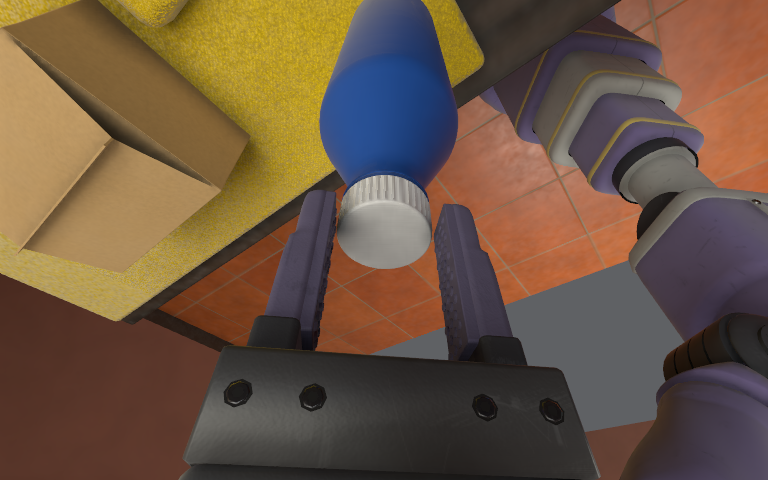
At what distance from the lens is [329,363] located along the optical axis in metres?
0.067

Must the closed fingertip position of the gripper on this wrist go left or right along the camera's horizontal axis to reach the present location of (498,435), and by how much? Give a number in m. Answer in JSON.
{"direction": "right", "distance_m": 0.019}

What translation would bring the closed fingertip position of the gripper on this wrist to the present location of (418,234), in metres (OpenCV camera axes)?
(0.011, 0.007, -0.001)

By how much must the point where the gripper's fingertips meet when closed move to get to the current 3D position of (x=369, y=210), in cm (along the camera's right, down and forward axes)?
(-0.6, -0.1, -0.8)

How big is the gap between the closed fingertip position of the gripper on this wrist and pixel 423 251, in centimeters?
2.0

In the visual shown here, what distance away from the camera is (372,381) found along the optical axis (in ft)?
0.216

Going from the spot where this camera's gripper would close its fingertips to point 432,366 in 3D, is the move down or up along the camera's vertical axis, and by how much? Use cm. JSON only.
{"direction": "down", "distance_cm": 3.4}

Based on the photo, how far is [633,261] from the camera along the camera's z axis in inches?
20.54

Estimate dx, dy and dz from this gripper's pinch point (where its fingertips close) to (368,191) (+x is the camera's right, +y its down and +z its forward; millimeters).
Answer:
(-7, -8, -6)

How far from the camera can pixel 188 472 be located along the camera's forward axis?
0.053m

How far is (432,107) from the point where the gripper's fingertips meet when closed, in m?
0.064

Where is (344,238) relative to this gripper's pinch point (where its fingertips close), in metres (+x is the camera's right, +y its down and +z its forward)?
(-0.016, 0.009, 0.002)

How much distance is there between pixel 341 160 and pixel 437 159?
0.148 feet

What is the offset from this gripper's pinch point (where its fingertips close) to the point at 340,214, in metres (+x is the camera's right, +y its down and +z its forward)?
(-0.017, 0.000, -0.001)

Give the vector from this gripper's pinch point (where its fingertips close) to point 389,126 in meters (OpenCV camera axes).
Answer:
(0.001, -0.039, 0.020)

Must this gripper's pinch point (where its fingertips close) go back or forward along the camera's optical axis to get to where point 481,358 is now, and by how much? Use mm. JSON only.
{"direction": "back", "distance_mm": 46}

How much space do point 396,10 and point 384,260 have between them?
0.183 meters

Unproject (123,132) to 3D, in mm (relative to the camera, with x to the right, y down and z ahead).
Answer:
(-271, -112, 365)

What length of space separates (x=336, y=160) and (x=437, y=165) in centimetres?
4.9

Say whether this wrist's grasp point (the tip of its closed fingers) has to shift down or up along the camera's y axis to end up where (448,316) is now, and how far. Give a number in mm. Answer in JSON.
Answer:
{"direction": "down", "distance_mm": 32}
